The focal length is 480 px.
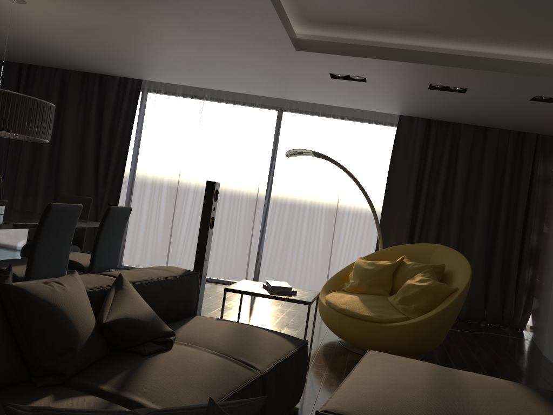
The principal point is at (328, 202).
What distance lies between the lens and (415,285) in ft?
13.3

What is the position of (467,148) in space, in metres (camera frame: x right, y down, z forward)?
(1.77, -0.68, 6.02)

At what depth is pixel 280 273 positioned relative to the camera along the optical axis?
6.43m

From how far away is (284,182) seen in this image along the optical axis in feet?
21.3

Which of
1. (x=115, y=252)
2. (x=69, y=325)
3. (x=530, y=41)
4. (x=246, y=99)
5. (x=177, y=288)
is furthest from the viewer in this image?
(x=246, y=99)

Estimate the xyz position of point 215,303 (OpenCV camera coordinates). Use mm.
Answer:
(-1241, 1103, 5211)

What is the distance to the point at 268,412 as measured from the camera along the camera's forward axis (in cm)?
223

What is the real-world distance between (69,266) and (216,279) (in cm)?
272

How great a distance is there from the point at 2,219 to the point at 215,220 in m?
3.02

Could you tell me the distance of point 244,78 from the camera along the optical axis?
527cm

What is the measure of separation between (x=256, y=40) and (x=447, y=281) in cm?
268

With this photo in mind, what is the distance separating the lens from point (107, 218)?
3.87 m

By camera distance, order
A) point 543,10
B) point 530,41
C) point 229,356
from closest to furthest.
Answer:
point 229,356 < point 543,10 < point 530,41

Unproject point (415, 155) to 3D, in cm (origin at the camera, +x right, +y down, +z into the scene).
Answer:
(110, -60, 604)

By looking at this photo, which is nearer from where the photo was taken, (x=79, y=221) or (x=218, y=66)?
(x=79, y=221)

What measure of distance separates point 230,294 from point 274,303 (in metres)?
0.60

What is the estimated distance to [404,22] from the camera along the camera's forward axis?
3649 millimetres

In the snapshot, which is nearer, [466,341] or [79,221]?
[79,221]

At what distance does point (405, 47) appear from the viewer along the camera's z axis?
4.10 meters

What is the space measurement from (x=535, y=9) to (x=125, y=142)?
5.24m

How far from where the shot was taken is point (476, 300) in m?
6.10

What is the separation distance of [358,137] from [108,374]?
5.10 metres

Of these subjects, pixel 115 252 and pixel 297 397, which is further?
pixel 115 252
